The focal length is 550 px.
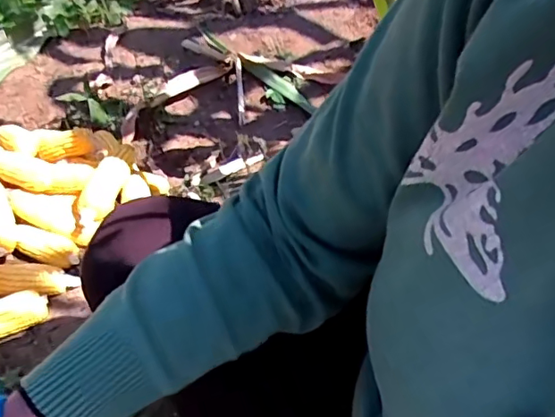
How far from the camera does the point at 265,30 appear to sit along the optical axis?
140.0 cm

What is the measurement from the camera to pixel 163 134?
1222 millimetres

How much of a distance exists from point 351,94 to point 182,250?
0.14 metres

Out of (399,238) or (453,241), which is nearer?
(453,241)

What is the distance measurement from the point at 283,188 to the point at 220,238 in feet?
0.16

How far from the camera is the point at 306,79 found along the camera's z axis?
1.30 meters

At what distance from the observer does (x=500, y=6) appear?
0.685 feet

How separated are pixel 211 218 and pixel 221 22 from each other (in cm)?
118.3

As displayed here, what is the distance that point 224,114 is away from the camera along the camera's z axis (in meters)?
1.29

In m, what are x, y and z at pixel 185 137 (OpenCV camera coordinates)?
(-0.208, -0.160, 1.233)

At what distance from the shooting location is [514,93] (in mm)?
215

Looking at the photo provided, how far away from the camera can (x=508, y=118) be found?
0.22 meters

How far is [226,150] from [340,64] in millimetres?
348

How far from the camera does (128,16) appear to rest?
1.52m

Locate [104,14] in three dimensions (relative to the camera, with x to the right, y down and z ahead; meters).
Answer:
(-0.471, -0.525, 1.468)

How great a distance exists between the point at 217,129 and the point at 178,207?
0.84m

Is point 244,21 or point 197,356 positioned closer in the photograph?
point 197,356

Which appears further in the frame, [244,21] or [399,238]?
[244,21]

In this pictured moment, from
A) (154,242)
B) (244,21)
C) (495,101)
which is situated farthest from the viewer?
(244,21)

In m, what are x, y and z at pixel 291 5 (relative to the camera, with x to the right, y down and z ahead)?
(0.036, -0.527, 1.440)

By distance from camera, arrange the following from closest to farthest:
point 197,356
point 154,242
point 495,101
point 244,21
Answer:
point 495,101 < point 197,356 < point 154,242 < point 244,21

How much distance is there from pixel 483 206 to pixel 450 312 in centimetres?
4.7

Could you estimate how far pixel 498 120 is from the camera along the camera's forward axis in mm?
223
